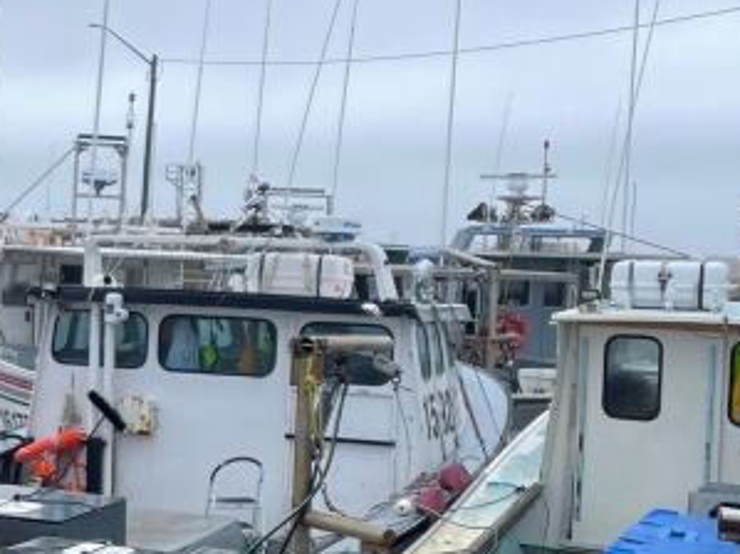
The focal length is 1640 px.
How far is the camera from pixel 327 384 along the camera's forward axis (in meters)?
6.60

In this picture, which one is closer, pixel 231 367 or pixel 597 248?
pixel 231 367

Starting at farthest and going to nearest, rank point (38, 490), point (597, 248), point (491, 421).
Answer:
point (597, 248) > point (491, 421) > point (38, 490)

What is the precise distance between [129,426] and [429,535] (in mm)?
2861

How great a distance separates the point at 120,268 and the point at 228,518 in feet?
20.2

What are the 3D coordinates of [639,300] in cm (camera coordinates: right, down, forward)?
(146, 14, 922)

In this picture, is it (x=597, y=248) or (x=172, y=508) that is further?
(x=597, y=248)

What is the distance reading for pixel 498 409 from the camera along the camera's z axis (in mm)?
14760

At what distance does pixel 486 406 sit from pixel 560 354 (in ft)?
16.7

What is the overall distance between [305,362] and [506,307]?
19331mm

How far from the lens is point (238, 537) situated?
949cm

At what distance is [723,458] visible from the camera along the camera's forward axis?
8884 millimetres

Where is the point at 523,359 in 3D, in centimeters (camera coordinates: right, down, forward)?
(222, 123, 2445)

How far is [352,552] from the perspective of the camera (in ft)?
29.5

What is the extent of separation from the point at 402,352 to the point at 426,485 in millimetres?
867

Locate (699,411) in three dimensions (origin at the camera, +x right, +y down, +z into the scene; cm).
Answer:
(173, 72, 894)

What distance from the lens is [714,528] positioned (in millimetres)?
7566

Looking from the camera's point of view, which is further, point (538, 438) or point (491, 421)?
point (491, 421)

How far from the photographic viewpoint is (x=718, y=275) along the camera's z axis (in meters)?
9.12

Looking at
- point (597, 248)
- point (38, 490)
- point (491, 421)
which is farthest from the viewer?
point (597, 248)

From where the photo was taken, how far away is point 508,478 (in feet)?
30.1

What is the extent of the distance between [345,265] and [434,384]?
1072mm

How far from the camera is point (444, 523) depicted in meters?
8.40
